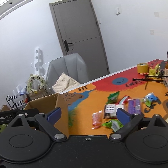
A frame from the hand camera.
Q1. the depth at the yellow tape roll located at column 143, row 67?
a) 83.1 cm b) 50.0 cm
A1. b) 50.0 cm

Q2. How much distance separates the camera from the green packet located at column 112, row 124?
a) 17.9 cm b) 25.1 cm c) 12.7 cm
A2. b) 25.1 cm

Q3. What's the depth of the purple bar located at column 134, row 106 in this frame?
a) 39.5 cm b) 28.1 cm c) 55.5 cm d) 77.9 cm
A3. b) 28.1 cm

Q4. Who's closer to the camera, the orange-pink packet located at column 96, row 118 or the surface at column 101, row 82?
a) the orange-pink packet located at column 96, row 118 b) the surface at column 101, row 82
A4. a) the orange-pink packet located at column 96, row 118

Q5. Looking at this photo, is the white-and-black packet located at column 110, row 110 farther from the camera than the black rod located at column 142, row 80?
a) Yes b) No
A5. b) No

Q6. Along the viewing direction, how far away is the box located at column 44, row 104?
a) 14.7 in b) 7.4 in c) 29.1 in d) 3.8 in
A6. a) 14.7 in

